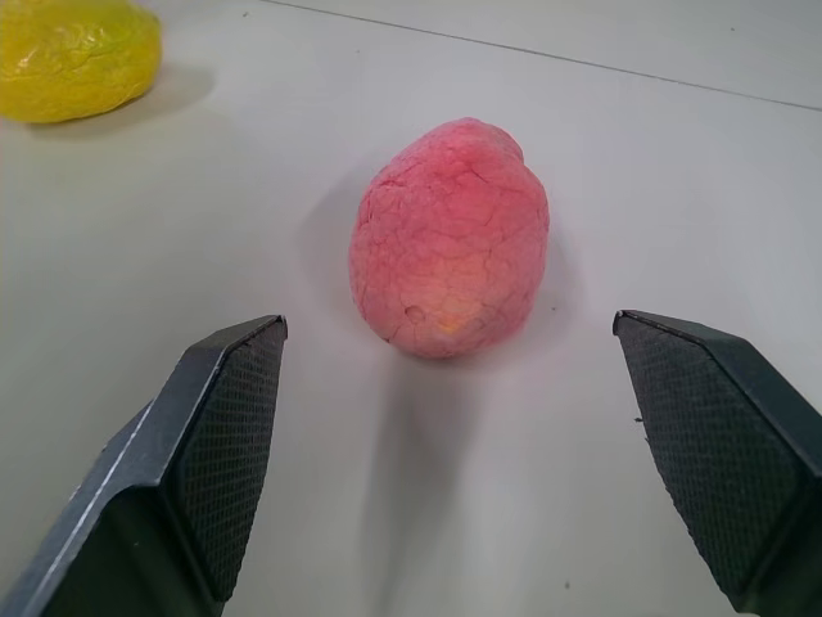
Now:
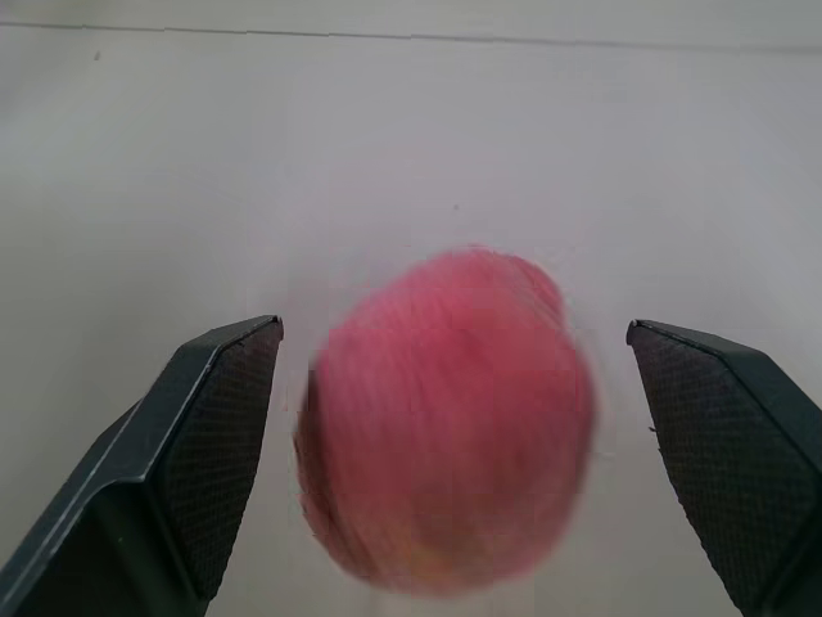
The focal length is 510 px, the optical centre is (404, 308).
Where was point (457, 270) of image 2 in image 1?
[461, 126]
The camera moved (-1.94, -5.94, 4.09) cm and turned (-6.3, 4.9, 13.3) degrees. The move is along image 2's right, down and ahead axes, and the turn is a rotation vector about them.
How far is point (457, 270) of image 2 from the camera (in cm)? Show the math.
Same point in image 1: (461, 126)
Lens distortion: small
Without the rotation = (461, 126) rotated by (6.3, -4.9, -13.3) degrees = (367, 57)
Shift in y = 57 - 270 = -213 px
Pixels from centre = 57 - 308 = -251 px
Depth = (focal length * move down - pixels from centre * move ahead) / shift = (510 * (-5.94) - (-251) * 4.09) / (-213) = (-3029.4 - (-1026.59)) / (-213) = -2002.81 / (-213) = 9.4 cm
